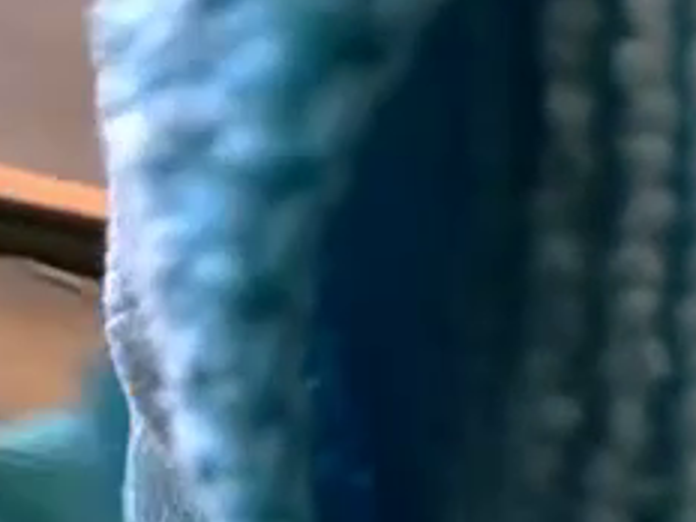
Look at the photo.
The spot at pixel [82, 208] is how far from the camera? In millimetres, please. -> 424 millimetres
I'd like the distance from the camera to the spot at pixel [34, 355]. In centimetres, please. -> 40.1 centimetres
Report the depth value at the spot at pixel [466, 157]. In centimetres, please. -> 5.7 centimetres
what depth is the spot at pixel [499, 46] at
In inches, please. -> 2.2 inches
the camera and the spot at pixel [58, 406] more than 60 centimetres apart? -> no
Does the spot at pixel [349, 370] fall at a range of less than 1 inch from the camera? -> no
